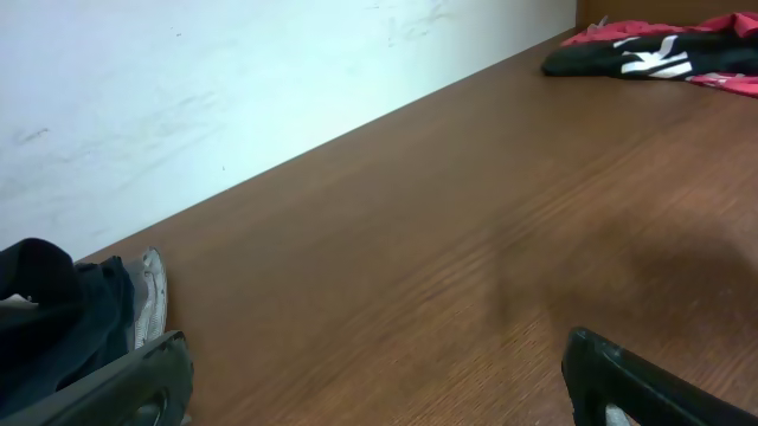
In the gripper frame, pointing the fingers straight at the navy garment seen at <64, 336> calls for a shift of 24.9 cm to the left and 14.8 cm down.
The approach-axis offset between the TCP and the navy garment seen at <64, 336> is 15.6 cm.
